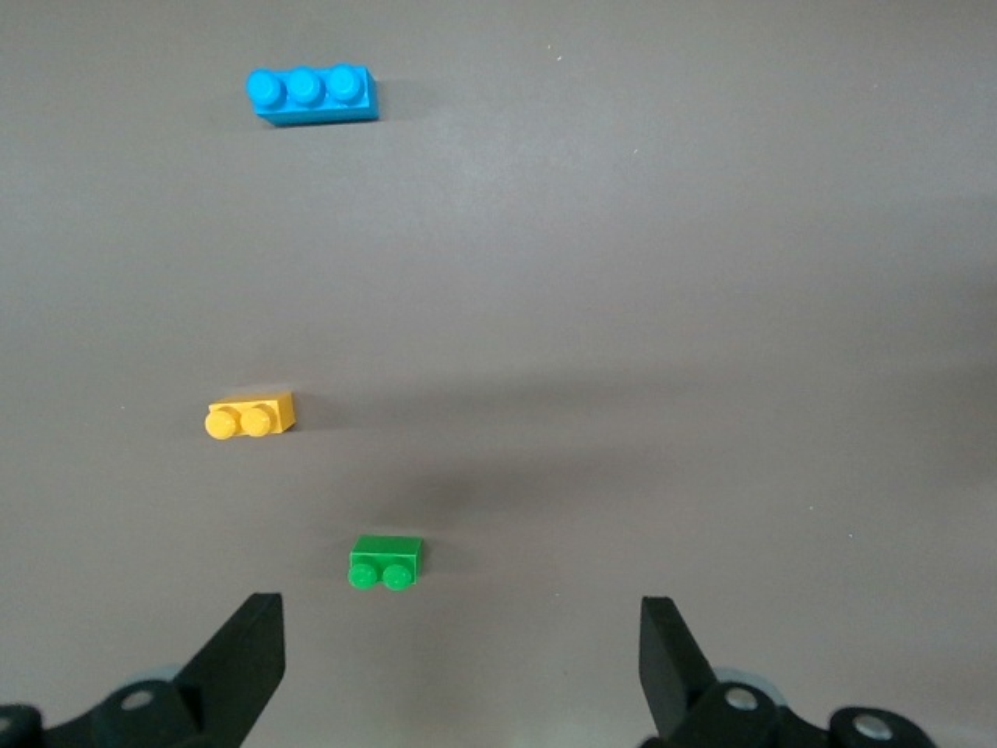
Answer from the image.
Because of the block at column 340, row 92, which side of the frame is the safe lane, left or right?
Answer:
Right.
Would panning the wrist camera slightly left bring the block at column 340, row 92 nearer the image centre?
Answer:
Yes.
